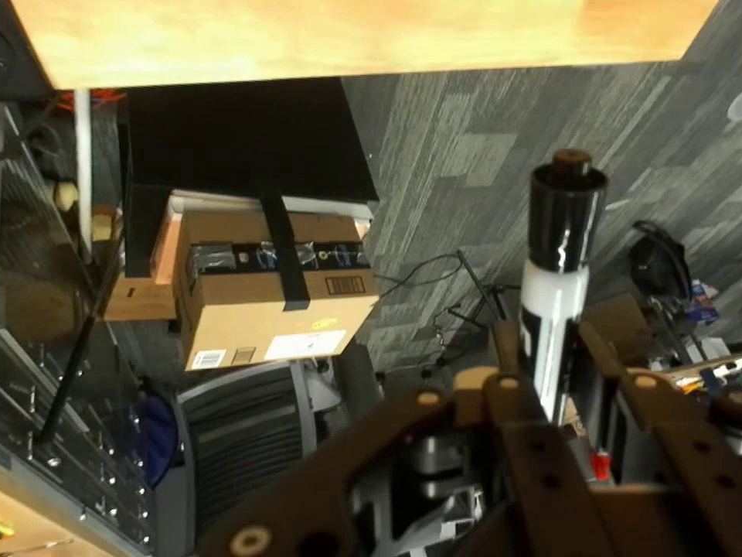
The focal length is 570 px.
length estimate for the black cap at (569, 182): 3 centimetres
